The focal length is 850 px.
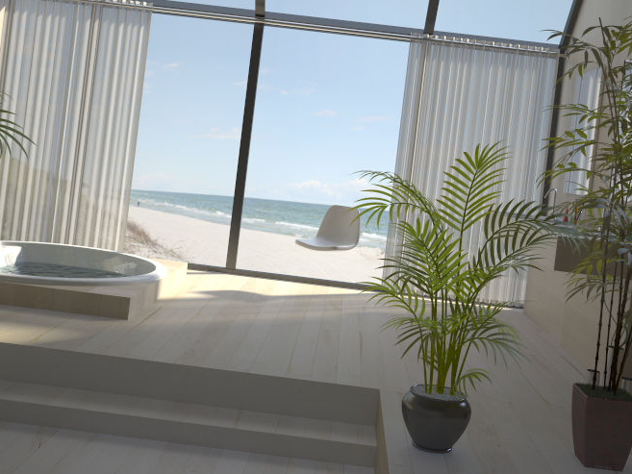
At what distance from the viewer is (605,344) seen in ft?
15.2

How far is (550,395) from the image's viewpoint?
4232 mm

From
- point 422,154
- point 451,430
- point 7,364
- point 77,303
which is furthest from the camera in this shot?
point 422,154

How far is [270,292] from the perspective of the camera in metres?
6.31

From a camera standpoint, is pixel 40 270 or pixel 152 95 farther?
pixel 152 95

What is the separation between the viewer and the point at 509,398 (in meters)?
4.09

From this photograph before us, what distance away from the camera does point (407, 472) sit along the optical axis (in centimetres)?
296

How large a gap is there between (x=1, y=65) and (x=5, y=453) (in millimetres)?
4271

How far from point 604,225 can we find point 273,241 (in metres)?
14.5

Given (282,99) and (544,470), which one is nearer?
(544,470)

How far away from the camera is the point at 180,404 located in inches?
157

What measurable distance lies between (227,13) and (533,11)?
10989 millimetres

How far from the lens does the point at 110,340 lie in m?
4.31

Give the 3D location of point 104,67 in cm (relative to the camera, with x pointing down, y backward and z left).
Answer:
(-135, -676, 170)

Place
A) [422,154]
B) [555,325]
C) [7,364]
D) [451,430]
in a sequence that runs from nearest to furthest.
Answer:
[451,430]
[7,364]
[555,325]
[422,154]

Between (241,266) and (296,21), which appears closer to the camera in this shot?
(296,21)

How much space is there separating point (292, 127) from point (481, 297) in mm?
10730

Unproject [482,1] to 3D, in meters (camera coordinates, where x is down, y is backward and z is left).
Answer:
(-4.66, -16.46, -3.30)

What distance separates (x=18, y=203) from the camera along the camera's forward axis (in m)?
6.92

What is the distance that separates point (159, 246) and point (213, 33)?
4364 mm

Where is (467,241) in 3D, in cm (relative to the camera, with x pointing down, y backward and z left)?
(4, -677, -120)

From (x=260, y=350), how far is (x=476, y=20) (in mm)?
13443

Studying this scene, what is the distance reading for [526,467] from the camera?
10.3 feet
